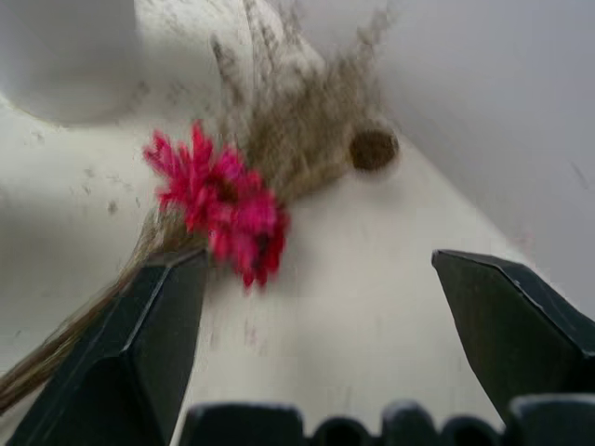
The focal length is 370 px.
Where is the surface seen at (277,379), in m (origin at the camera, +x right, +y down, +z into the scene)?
(-0.008, 0.078, 0.181)

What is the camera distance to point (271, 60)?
26.5cm

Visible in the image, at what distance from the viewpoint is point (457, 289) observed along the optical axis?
0.299 feet

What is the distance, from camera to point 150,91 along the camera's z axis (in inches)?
9.03

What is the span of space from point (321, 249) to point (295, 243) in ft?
0.053

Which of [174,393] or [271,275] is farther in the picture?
[271,275]

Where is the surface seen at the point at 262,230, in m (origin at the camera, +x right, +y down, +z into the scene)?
(-0.014, 0.004, 0.166)

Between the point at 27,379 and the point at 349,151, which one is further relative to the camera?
the point at 349,151

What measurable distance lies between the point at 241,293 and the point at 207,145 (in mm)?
80

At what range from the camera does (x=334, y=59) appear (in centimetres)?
28.3

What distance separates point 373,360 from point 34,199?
0.641ft

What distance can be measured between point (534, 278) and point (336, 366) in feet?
0.456

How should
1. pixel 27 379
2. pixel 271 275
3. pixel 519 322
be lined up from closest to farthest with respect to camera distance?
1. pixel 519 322
2. pixel 27 379
3. pixel 271 275

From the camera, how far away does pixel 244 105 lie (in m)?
0.235

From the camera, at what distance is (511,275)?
0.239ft

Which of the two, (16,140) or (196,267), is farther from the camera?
(16,140)

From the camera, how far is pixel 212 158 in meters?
0.155

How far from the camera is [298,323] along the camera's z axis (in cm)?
19.6

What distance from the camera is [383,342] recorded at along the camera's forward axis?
8.09 inches

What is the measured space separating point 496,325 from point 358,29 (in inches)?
11.65

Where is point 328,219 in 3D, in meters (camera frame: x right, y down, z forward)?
(0.022, -0.002, 0.227)

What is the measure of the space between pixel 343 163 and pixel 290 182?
0.132ft

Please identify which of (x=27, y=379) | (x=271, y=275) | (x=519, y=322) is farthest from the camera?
(x=271, y=275)
